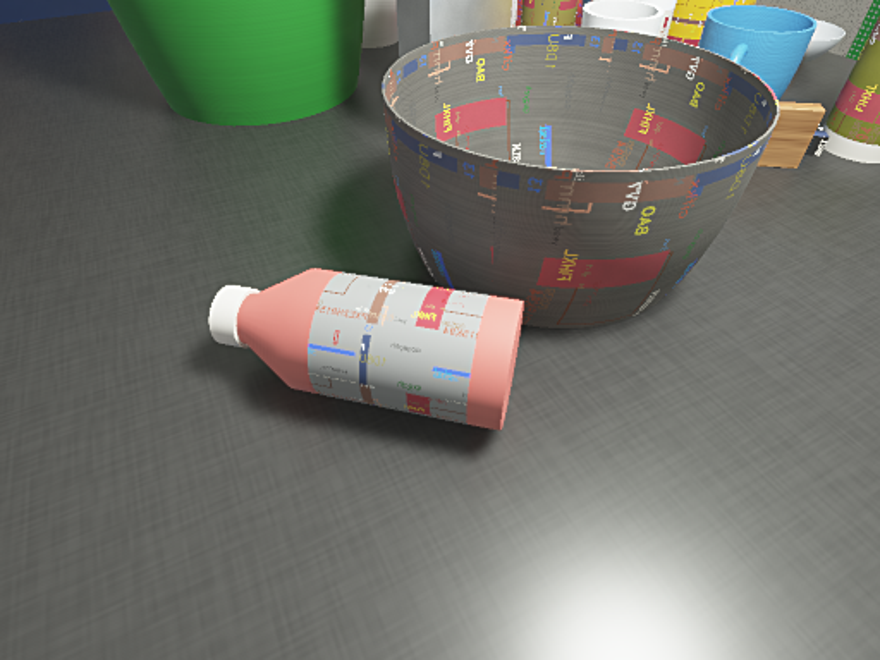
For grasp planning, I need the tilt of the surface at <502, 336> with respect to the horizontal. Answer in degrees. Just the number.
20
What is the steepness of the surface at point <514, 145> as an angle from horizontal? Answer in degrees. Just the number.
75
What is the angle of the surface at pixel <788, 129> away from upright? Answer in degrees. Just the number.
0
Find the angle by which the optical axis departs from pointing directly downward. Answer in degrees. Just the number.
45
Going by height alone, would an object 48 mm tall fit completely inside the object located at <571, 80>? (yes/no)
yes
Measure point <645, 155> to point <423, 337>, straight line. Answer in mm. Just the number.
259
